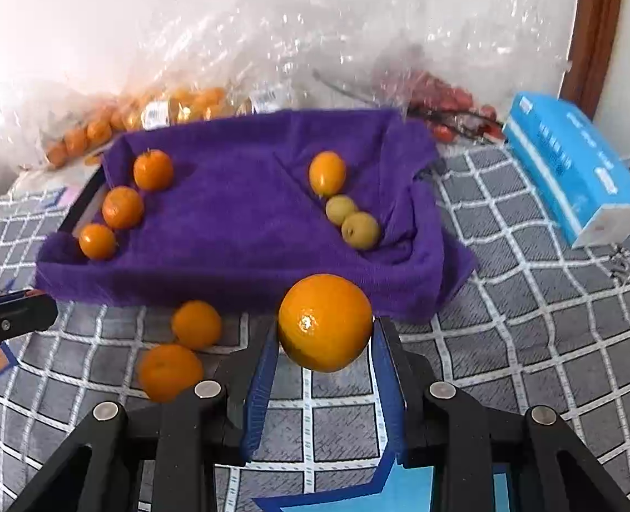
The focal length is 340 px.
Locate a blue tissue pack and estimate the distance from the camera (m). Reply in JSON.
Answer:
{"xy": [575, 172], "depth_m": 0.209}

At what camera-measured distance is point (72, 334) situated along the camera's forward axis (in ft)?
0.741

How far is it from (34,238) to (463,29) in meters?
0.614

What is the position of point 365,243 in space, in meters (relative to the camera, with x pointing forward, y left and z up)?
(0.237, -0.035, 0.008)

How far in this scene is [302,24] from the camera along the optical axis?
0.302 meters

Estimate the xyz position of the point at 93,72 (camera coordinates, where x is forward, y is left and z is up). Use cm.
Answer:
(42.0, 37.3, 29.7)

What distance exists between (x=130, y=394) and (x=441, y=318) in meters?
0.214

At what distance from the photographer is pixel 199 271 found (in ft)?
0.693

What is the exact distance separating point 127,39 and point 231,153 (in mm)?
299

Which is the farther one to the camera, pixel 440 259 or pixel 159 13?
pixel 159 13

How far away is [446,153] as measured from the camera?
312mm

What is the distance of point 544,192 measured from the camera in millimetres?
254

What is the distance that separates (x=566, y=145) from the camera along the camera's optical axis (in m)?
0.219

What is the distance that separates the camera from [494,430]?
0.213 ft

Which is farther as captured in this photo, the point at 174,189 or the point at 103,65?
the point at 103,65

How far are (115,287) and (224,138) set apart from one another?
19.8 centimetres

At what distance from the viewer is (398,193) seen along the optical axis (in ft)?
0.830
